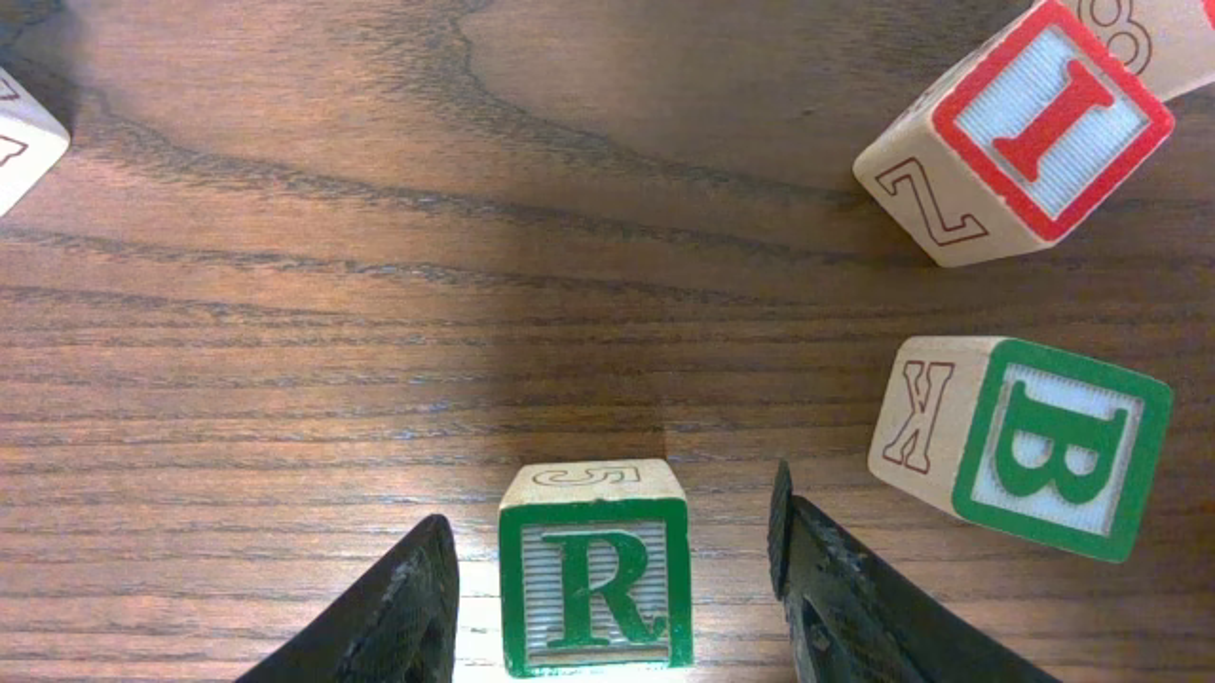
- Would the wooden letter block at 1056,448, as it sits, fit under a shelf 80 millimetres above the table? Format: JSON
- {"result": true}
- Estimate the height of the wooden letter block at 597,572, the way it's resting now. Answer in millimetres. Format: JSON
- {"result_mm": 31}
